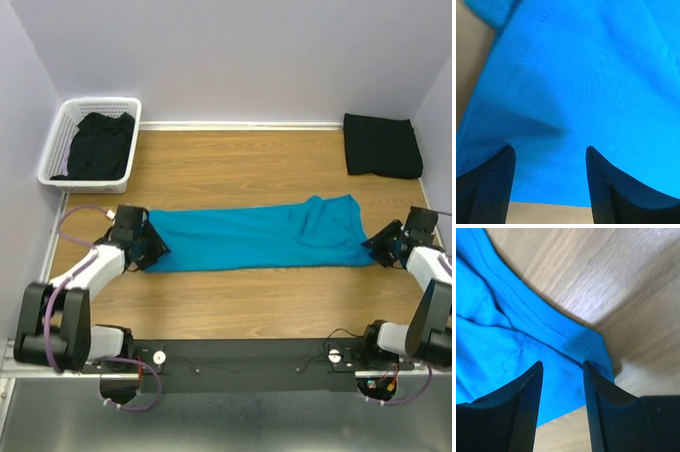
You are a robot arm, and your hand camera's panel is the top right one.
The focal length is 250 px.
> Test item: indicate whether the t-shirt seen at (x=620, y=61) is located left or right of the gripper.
right
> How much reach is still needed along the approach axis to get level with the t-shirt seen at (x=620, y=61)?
0.045m
